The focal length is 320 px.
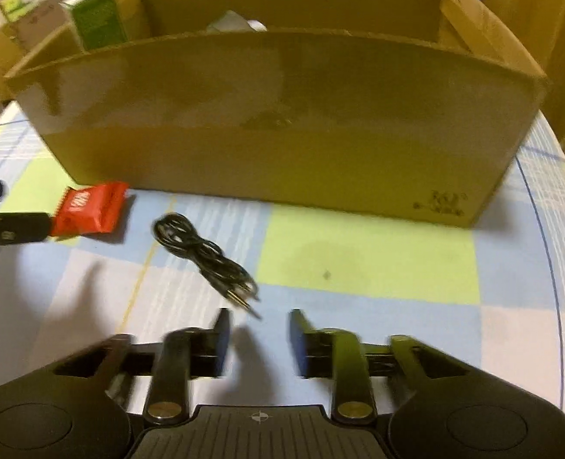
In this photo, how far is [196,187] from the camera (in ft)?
0.740

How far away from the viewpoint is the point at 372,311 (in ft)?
0.589

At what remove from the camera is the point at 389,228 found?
0.210m

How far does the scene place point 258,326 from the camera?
0.584 feet

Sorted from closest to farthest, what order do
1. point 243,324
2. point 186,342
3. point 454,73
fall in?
1. point 186,342
2. point 454,73
3. point 243,324

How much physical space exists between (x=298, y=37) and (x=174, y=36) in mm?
57

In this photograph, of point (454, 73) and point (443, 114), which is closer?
point (454, 73)

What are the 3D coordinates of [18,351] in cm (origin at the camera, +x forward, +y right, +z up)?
(16.6, -19.2, -8.9)

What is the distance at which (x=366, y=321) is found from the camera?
0.177 m

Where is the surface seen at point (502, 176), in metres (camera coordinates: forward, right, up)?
(0.157, 0.131, 0.032)

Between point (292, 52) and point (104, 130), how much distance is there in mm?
136

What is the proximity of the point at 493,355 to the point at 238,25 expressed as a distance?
0.312 meters

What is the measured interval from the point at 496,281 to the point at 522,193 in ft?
0.325

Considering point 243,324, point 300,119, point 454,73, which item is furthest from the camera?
point 243,324

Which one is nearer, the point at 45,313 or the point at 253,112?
the point at 253,112

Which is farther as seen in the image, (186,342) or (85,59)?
(85,59)

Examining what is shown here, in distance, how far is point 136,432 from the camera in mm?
49

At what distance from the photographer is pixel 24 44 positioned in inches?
28.67

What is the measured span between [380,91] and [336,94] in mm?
21

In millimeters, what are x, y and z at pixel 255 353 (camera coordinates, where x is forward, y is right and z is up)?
(169, -14, -69)

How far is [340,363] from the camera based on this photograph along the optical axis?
77 millimetres

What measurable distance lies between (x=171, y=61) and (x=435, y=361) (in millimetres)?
161

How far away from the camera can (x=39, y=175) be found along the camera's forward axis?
26.7 cm
